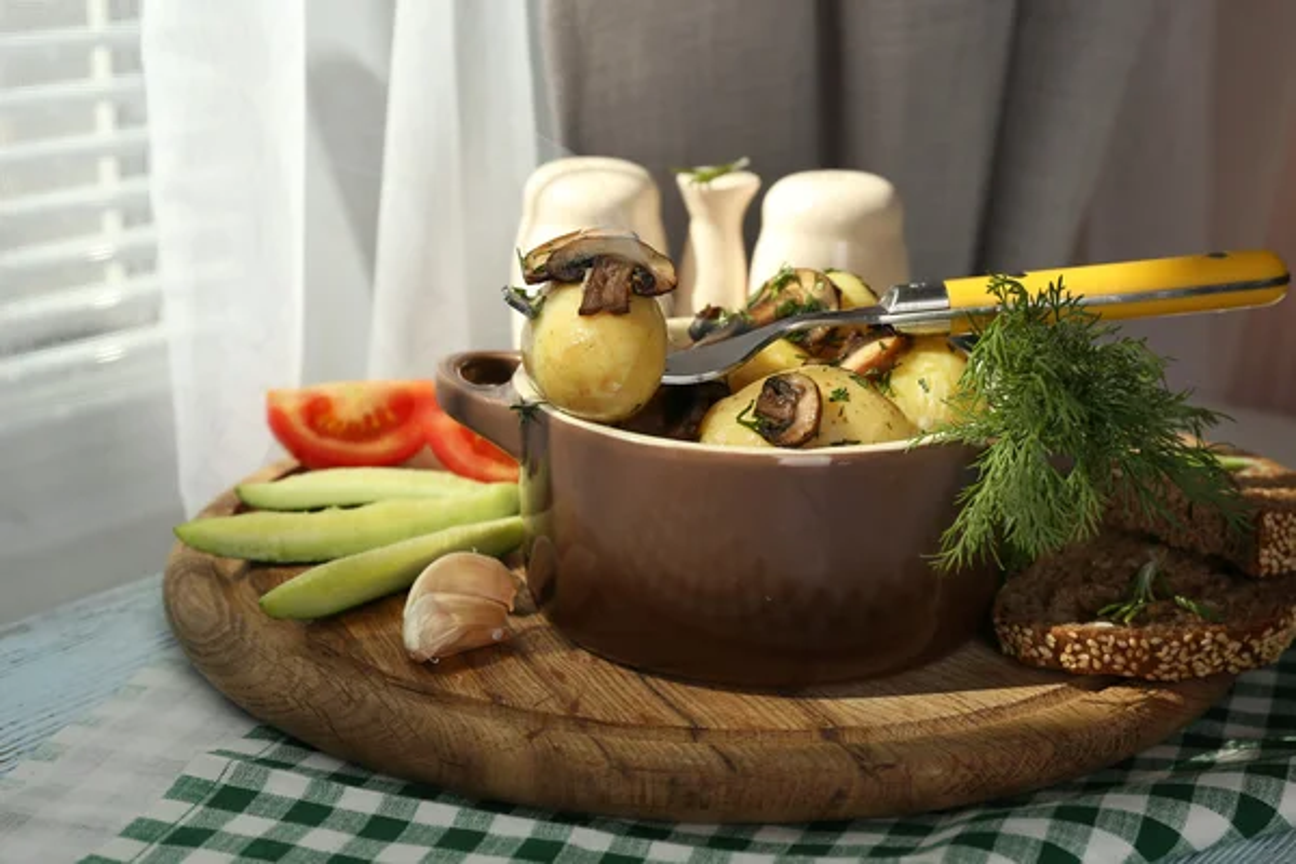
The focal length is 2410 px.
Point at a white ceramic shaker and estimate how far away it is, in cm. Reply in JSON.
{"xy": [588, 208], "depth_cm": 82.1}
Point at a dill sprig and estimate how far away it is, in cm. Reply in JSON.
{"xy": [1068, 433], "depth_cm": 62.3}
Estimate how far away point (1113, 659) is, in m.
0.65
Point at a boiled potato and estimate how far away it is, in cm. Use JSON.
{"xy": [837, 417], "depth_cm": 64.0}
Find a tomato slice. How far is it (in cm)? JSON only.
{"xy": [353, 422], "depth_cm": 80.8}
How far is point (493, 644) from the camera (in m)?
0.68
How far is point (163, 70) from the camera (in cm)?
76.6
